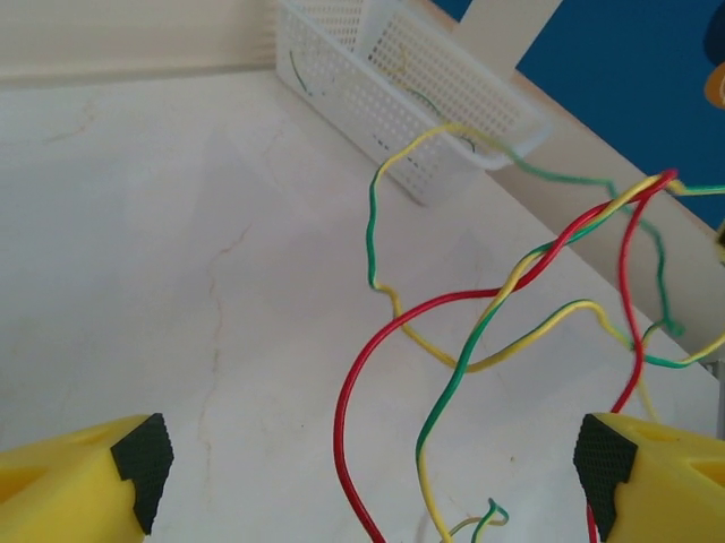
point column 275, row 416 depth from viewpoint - 30.3 centimetres
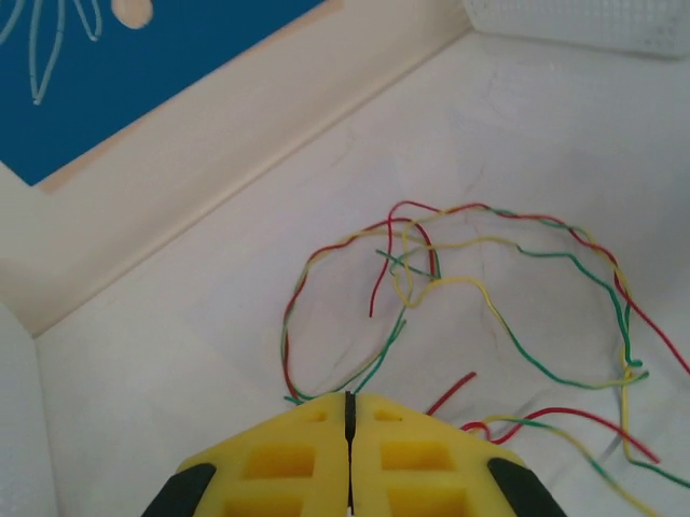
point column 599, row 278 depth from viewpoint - 30.8 centimetres
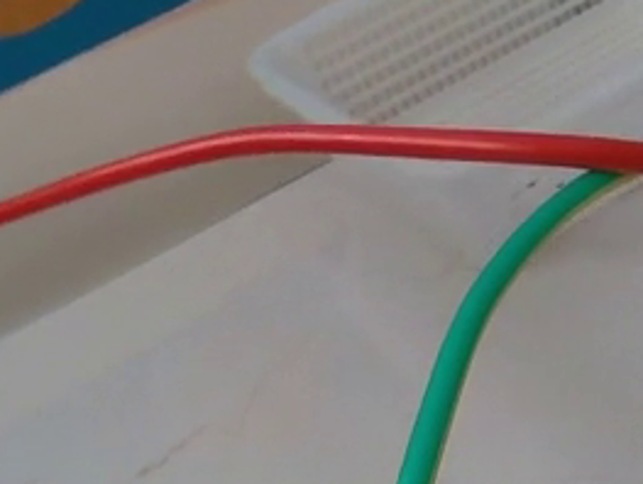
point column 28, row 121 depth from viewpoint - 70.0 centimetres
